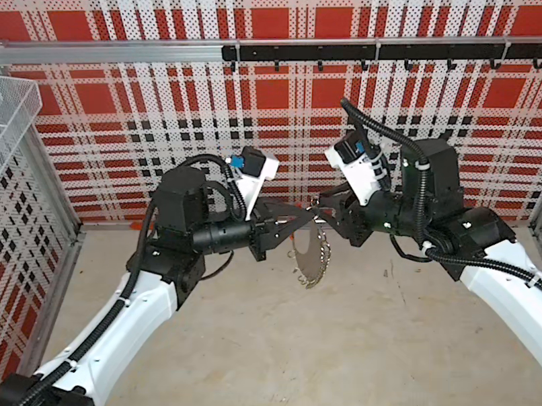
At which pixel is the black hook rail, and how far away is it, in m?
(496, 52), 0.904 m
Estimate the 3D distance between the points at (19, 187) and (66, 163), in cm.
12.2
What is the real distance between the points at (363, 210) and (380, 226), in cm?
3.2
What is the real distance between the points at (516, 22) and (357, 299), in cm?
61.6
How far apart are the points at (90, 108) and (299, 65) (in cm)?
45.1
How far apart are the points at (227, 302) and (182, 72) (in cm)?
48.8
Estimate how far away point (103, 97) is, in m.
1.020
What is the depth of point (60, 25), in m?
0.900
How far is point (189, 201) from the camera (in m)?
0.622
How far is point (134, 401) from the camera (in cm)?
94.7
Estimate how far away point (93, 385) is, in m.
0.476
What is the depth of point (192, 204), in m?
0.624
